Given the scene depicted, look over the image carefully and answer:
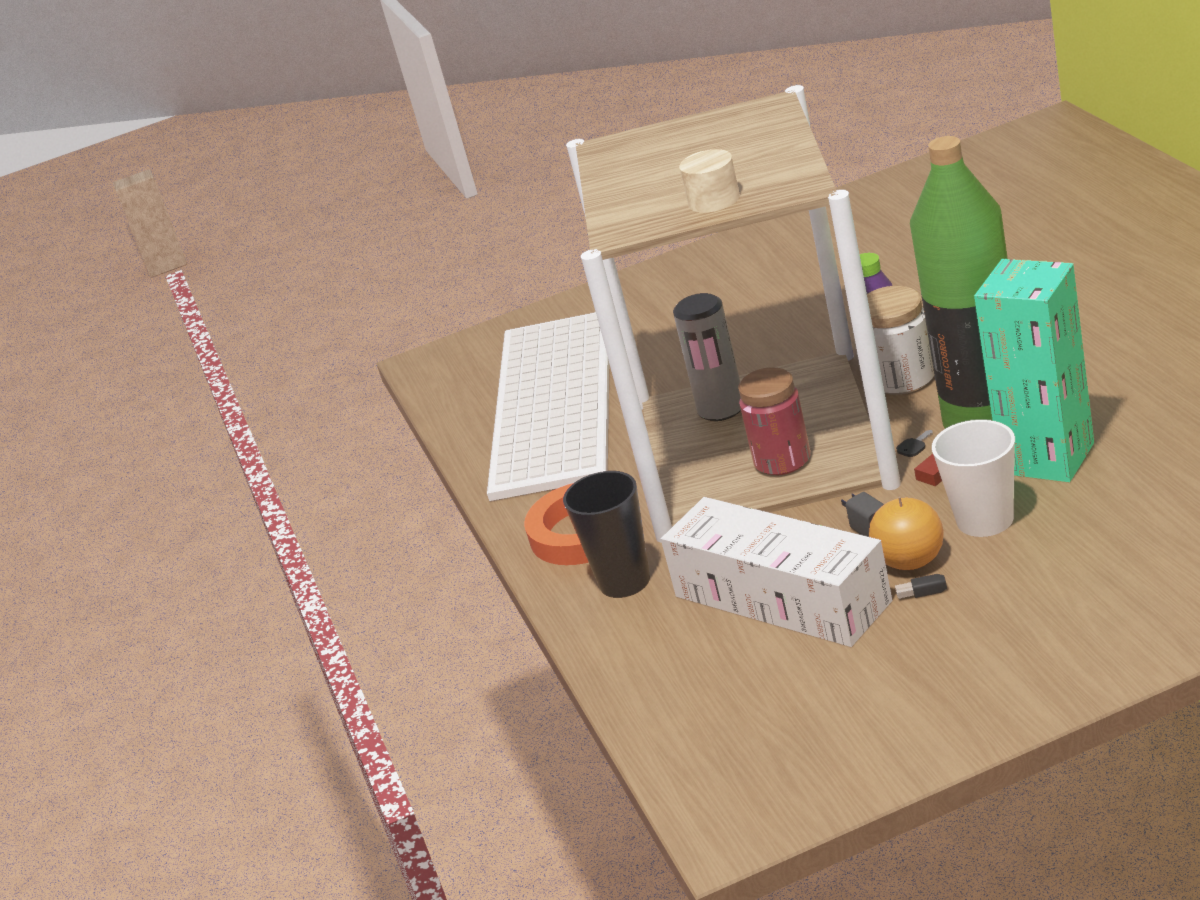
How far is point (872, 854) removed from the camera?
2793mm

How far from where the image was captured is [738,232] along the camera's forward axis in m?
2.482

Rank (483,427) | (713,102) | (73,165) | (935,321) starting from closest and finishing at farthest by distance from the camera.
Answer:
(935,321) < (483,427) < (713,102) < (73,165)

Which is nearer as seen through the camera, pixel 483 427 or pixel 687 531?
pixel 687 531

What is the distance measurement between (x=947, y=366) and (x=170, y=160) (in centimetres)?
431.2

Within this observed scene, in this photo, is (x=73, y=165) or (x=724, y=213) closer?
(x=724, y=213)

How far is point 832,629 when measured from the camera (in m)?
1.741

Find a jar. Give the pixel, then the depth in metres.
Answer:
(900, 339), 2.028 metres

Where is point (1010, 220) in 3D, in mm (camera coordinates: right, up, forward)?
(495, 277, 2340)

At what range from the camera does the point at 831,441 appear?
2.011 m

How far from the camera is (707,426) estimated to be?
2091mm

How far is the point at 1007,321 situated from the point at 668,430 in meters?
0.441

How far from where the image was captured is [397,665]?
3441 mm

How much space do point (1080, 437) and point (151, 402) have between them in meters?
3.050

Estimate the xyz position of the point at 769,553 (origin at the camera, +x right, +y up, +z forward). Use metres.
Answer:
(0.154, -0.094, 1.764)

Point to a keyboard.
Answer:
(550,408)

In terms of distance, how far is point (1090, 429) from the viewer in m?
1.900

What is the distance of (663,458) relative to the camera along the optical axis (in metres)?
2.058

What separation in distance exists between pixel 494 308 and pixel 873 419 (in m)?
2.700
